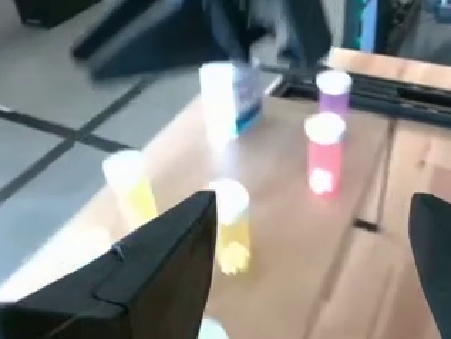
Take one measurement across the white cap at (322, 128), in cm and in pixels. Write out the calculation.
True size ≈ 2.8 cm
Endpoints: (305, 128), (345, 128)
Size in the image = 345 - 305 = 40 px
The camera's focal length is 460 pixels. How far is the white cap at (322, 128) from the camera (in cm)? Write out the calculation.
Distance = focal length × true size / size in the image = 460 × 2.8 / 40 = 32.2 cm
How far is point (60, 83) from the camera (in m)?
2.40
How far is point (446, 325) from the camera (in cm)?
8.9
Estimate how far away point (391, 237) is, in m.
0.51
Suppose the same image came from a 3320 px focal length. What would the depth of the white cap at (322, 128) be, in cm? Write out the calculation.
Distance = focal length × true size / size in the image = 3320 × 2.8 / 40 = 232.4 cm
